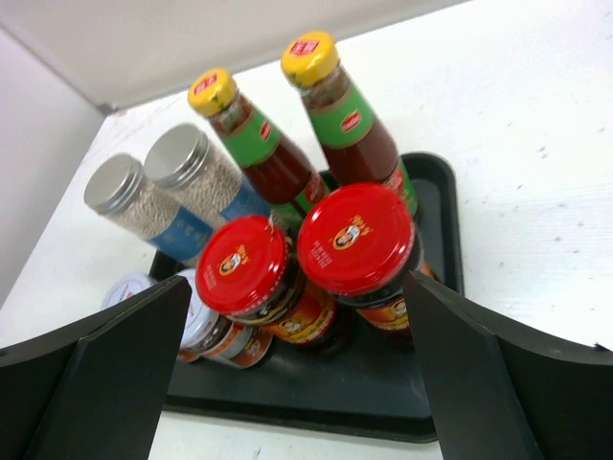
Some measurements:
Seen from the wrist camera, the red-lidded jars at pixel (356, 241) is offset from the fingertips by 3.1cm to the right.
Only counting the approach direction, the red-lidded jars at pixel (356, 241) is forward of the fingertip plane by 4.4cm.
